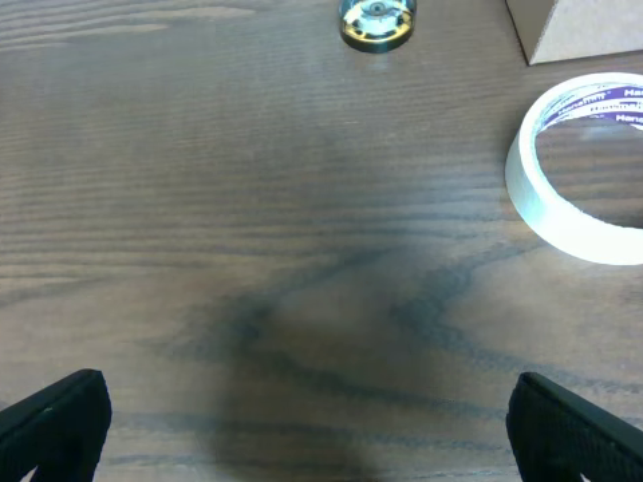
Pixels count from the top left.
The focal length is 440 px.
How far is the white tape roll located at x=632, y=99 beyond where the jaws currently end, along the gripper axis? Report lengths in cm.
14.7
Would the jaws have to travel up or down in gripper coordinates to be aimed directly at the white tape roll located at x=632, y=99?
up
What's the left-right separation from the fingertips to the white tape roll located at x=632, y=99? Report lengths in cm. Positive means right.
15.9
